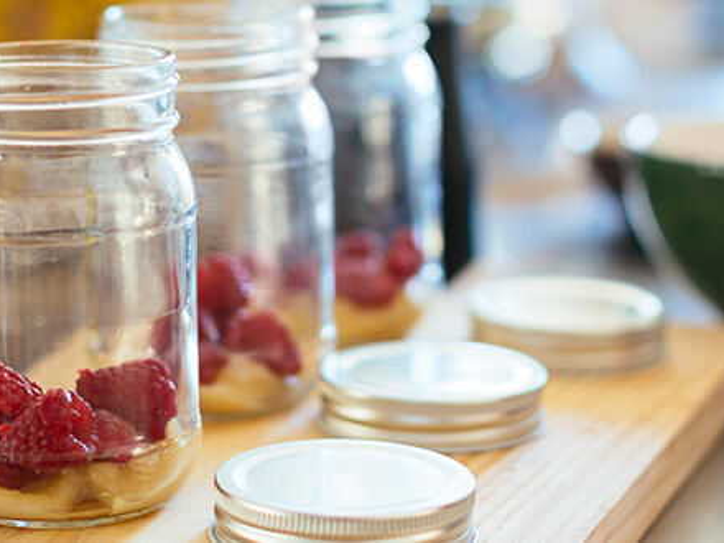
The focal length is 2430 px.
Input: I want to know how far the stacked metal lid seen at (433, 394) is from the camera.
[A] 1.795 meters [B] 0.512 meters [C] 0.778 meters [D] 1.182 meters
Output: [C] 0.778 meters
Input: If you measured the stacked metal lid seen at (433, 394) with a tape, what would you get along its longest side?
[A] 0.070 meters [B] 0.127 meters
Output: [A] 0.070 meters
Input: What is the Euclidean distance between the jar threaded neck seen at (51, 92) and the stacked metal lid seen at (433, 394)?
[A] 0.170 meters [B] 0.370 meters [C] 0.251 meters [D] 0.115 meters
Output: [A] 0.170 meters
